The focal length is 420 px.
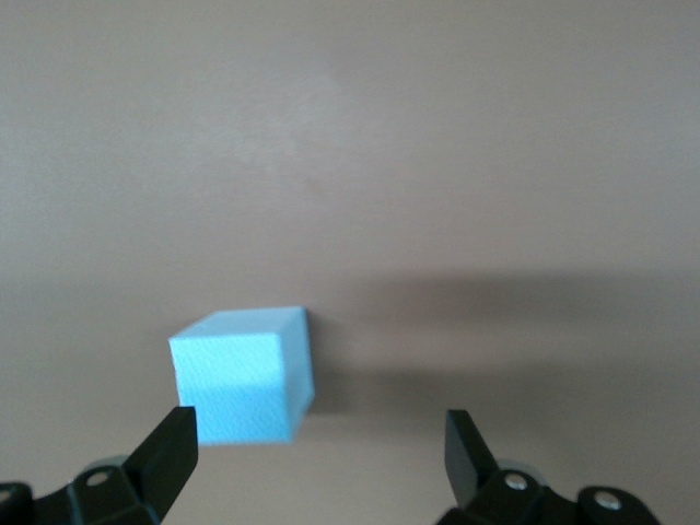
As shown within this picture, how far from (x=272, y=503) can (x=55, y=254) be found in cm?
22.5

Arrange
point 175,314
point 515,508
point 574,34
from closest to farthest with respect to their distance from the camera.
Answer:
point 515,508, point 574,34, point 175,314

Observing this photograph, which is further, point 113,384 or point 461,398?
point 113,384

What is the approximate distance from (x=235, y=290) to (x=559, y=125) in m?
0.22

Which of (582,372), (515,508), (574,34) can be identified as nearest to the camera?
(515,508)

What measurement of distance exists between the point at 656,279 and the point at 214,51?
0.980 ft

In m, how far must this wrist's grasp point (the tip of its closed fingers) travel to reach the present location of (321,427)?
0.13

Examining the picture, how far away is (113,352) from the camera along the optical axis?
0.940 feet

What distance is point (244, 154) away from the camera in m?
0.26

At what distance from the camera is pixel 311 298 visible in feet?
0.89

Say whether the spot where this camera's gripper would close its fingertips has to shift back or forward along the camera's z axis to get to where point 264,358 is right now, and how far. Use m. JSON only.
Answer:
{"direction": "forward", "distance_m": 0.047}

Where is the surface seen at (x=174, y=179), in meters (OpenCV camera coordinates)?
(-0.114, -0.054, 0.268)

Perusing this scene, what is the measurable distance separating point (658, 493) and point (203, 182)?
347mm

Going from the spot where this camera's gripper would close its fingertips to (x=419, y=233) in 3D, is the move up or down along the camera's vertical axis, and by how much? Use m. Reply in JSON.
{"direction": "up", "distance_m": 0.078}

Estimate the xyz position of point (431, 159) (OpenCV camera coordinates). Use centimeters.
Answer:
(4.7, -6.3, 25.3)

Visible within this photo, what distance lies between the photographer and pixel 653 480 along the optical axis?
26.2cm

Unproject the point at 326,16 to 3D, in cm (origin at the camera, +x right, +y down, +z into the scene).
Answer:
(-1.6, -14.7, 24.9)

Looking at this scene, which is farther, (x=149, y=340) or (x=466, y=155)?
(x=149, y=340)

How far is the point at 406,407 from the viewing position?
27.3 centimetres

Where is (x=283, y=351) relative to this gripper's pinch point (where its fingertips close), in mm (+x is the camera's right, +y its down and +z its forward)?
(-24, -15, 52)

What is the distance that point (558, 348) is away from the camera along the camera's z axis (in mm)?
259

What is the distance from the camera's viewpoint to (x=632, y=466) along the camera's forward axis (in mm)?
263

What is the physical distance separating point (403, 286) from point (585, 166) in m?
0.13

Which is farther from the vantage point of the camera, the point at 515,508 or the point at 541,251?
the point at 541,251

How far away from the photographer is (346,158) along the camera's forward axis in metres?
0.26

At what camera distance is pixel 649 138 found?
0.24 meters

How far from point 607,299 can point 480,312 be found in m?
0.07
